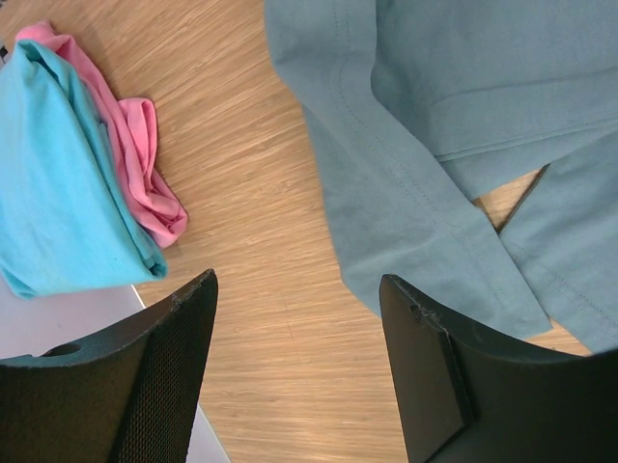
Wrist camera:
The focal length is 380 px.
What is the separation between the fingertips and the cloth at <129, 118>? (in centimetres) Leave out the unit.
25.6
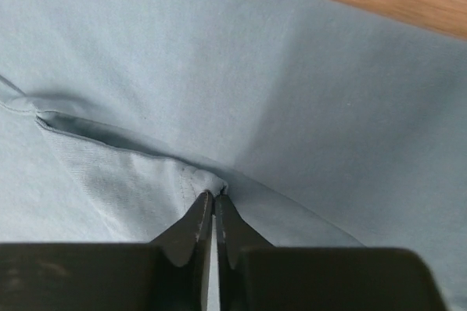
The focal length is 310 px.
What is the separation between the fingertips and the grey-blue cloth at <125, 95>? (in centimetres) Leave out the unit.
7.1
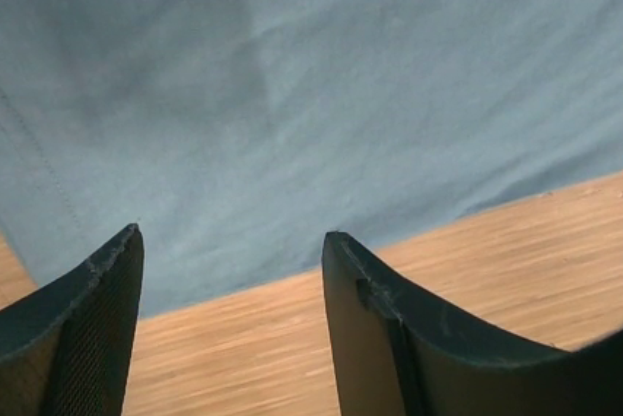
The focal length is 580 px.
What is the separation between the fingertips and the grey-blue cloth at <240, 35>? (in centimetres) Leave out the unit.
6.0
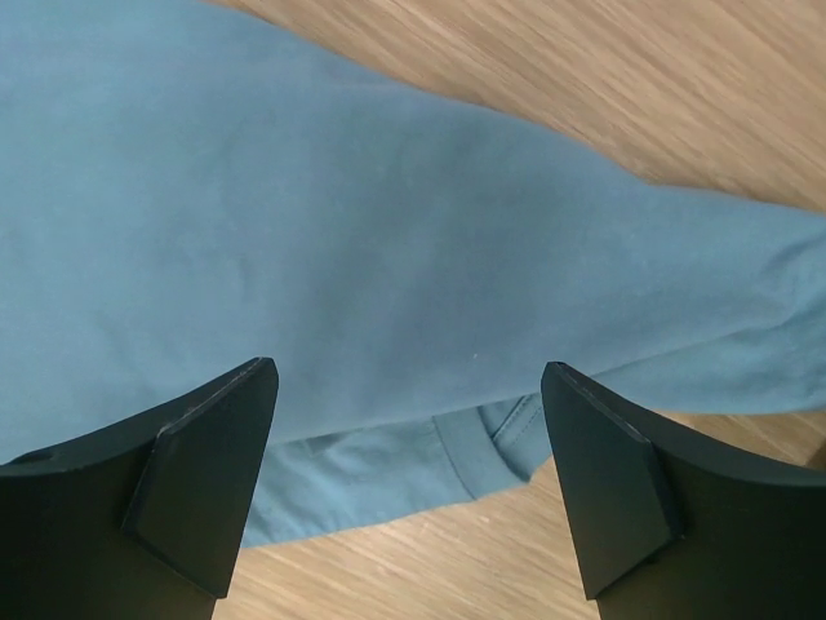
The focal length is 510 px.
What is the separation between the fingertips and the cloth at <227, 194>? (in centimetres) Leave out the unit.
12.0
